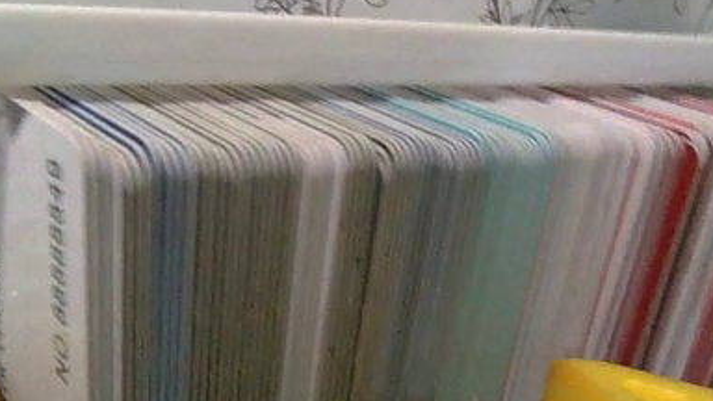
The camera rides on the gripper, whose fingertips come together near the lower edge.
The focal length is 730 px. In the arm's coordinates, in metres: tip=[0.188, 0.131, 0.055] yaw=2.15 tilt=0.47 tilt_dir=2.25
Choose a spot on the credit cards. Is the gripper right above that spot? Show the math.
Credit cards: pixel (296, 290)
Going straight down, the gripper lands at: (270, 398)
Error right in the image ≈ -0.002 m
Error up in the image ≈ 0.024 m
Image right, in the arm's axes = (cos(yaw), sin(yaw)) = (cos(2.15), sin(2.15)) = (-0.547, 0.837)
Image up, in the arm's axes = (-sin(yaw), cos(yaw)) = (-0.837, -0.547)
Move = error right × image right + error up × image up = -0.002 × (-0.547, 0.837) + 0.024 × (-0.837, -0.547) = (-0.019, -0.015) m
New position = tip + move = (0.188, 0.131) + (-0.019, -0.015) = (0.169, 0.116) m
Distance to move = √((-0.019)² + (-0.015)²) = 0.024 m
Lined up (within 0.02 m)? 0.024 ≥ 0.02, so no
